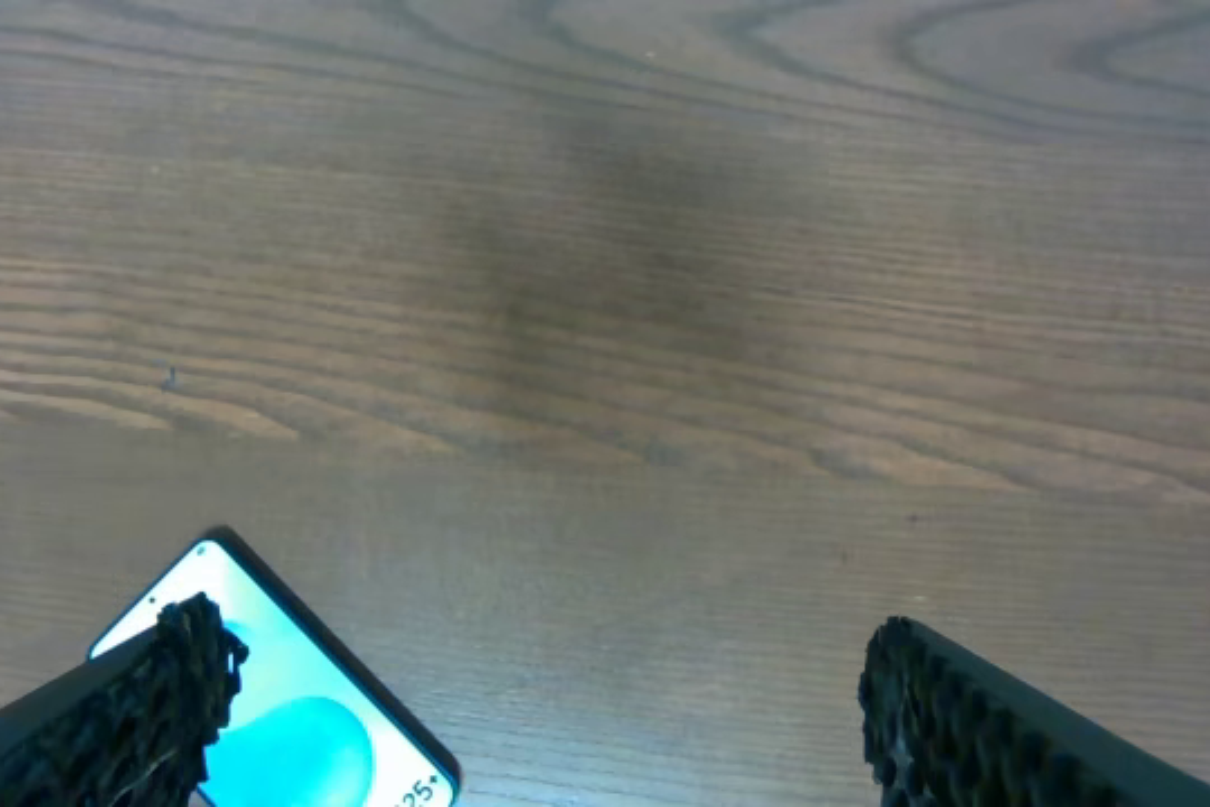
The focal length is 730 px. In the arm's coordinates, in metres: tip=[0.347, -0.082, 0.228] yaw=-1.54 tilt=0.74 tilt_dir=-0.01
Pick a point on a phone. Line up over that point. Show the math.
Phone: pixel (326, 747)
Going straight down, the gripper lands at: (523, 627)
Gap right in the picture: about -0.081 m
Gap up in the picture: about -0.049 m
Picture right, in the arm's axes = (cos(yaw), sin(yaw)) = (cos(-1.54), sin(-1.54)) = (0.031, -1.000)
Picture up, in the arm's axes = (-sin(yaw), cos(yaw)) = (1.000, 0.031)
Move = gap right * picture right + gap up * picture up = -0.081 * (0.031, -1.000) + (-0.049) * (1.000, 0.031) = (-0.052, 0.079) m
Target = tip + move = (0.347, -0.082) + (-0.052, 0.079) = (0.295, -0.003) m
Length of the move = sqrt((-0.052)^2 + 0.079^2) = 0.095 m
Already lined up (within 0.02 m)? 0.095 >= 0.02, so no
